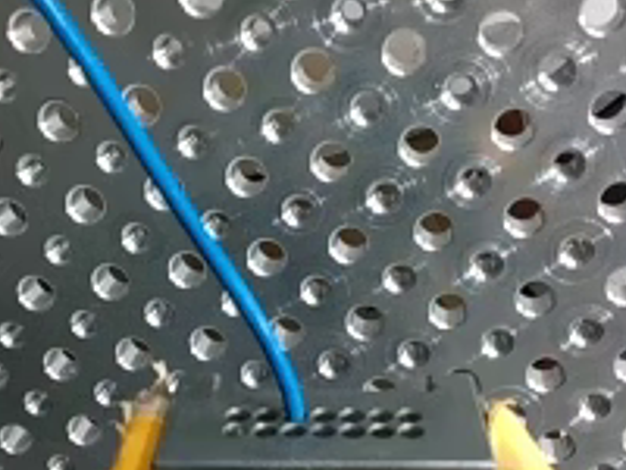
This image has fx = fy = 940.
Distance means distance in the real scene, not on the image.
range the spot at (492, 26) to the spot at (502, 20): 0.2 cm
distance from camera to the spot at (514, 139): 20.8 cm
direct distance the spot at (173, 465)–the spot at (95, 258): 12.5 cm
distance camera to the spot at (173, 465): 11.2 cm
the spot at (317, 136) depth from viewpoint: 21.1 cm
